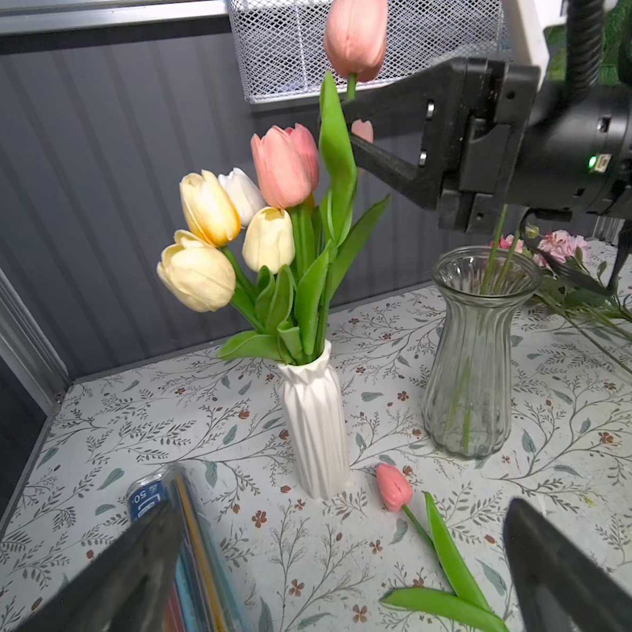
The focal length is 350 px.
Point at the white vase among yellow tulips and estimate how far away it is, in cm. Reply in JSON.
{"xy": [316, 432], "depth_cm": 33.8}
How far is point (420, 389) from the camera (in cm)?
51.2
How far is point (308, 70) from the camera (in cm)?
42.1
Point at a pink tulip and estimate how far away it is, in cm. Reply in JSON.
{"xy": [355, 38], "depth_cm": 18.2}
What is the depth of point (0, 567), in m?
0.373
